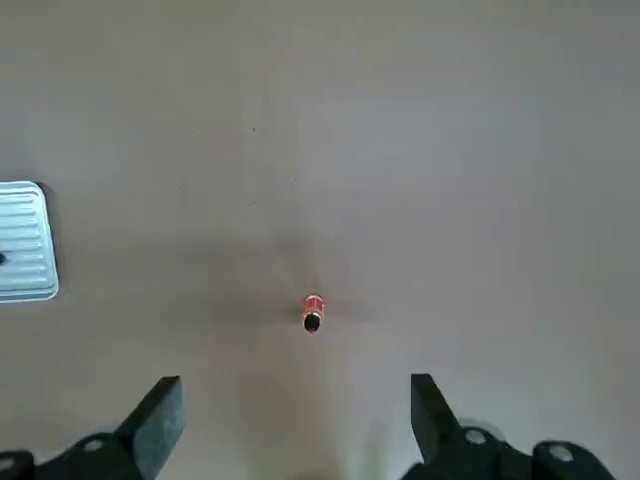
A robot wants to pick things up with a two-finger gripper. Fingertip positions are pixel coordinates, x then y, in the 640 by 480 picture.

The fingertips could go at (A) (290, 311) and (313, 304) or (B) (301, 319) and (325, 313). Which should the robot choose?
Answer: B

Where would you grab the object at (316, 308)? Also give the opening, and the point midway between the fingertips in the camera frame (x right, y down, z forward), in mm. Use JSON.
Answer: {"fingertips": [[298, 314], [328, 317]], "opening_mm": 46, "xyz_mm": [-12, 114, 594]}

